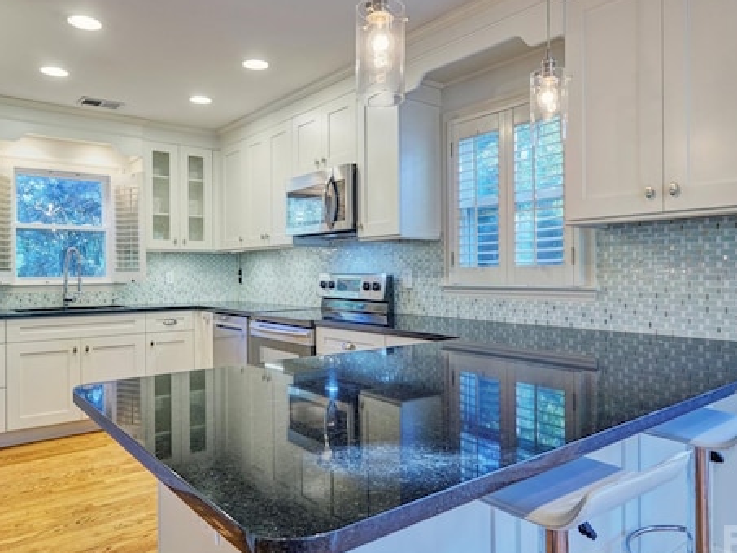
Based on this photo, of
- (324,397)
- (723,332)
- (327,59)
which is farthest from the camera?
(327,59)

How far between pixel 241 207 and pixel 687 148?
3.47 meters

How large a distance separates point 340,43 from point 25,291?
3074 millimetres

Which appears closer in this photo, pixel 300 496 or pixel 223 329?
pixel 300 496

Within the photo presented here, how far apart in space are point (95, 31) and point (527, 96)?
7.33 ft

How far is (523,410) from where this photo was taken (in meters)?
1.03

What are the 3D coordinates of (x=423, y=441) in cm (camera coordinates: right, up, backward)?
(9, -26, -86)

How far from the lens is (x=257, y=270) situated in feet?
16.5

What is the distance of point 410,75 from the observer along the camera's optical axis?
296cm

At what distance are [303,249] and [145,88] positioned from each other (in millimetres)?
1600

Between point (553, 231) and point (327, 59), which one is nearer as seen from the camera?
point (553, 231)

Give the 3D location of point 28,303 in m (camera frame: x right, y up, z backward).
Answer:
(-2.60, -0.21, -4.23)

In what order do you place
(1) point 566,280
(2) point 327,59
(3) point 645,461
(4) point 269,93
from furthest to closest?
1. (4) point 269,93
2. (2) point 327,59
3. (1) point 566,280
4. (3) point 645,461

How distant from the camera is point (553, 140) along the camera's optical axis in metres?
2.60

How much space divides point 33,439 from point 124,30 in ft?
9.21

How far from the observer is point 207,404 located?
3.76 feet

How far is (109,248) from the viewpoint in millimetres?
4614

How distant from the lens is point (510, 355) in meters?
1.78

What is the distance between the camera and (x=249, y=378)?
1408 mm

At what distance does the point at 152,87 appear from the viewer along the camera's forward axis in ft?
12.2

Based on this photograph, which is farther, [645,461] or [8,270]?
[8,270]

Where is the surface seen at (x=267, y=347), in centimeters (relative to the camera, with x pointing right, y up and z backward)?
(-65, -46, -357)

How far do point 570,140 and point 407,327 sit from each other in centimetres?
114
